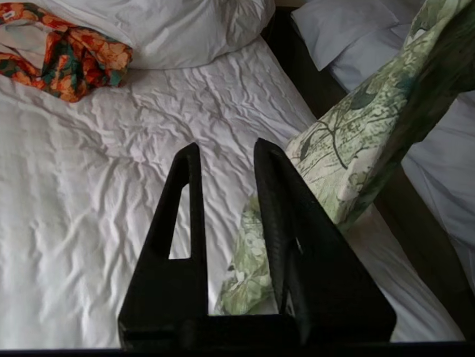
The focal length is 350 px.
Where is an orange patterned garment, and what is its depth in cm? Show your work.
Location: (54, 55)
Edge pixels: (32, 86), (61, 19)
Span in pixels = √((61 − 32)² + (86 − 19)²) = 73 px
Physical span ≈ 20.5 cm
Distance = focal length × physical span / span in pixels = 350 × 20.5 / 73 = 98.3 cm
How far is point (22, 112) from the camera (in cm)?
89.2
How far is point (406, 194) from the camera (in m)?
1.581
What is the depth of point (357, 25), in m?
1.574
